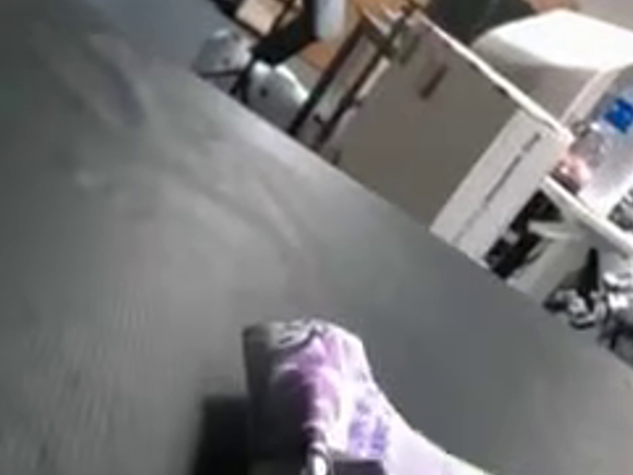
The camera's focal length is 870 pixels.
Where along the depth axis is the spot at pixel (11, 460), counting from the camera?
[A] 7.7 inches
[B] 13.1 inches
[A]
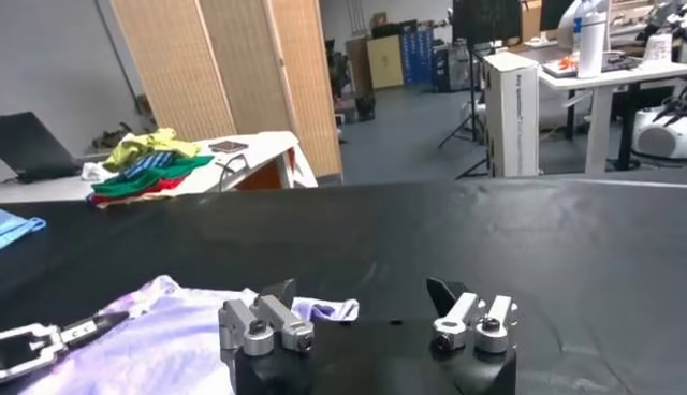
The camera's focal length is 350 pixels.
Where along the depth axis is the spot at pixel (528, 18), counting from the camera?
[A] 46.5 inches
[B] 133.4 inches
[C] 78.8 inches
[B]
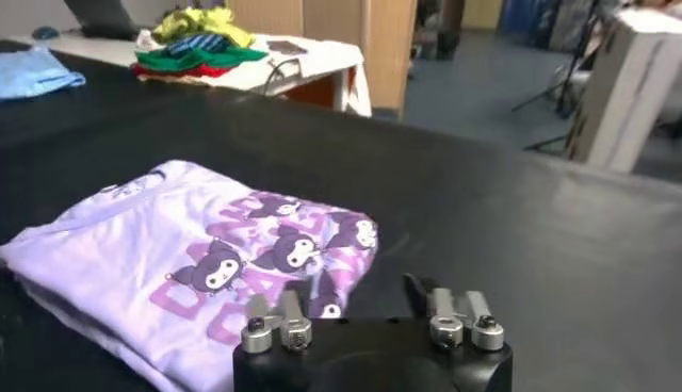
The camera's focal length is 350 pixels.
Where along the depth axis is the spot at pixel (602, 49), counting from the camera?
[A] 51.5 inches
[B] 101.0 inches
[A]
